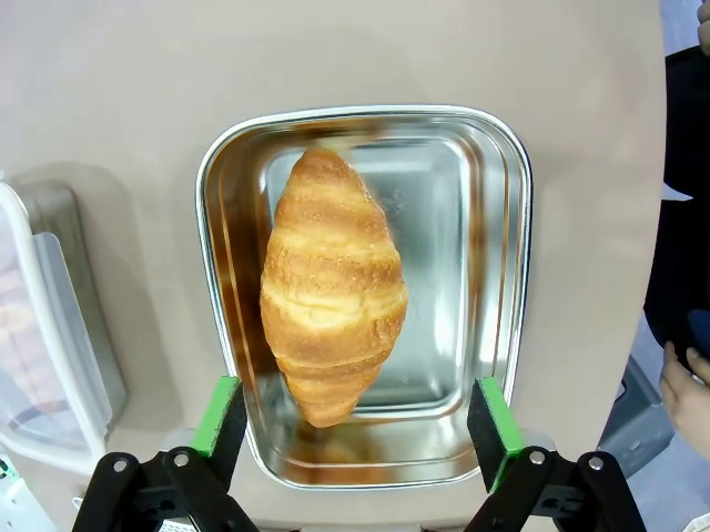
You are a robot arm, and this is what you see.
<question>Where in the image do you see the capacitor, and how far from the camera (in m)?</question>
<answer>Not in frame</answer>
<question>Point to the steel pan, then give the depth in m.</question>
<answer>(438, 299), 0.21 m</answer>
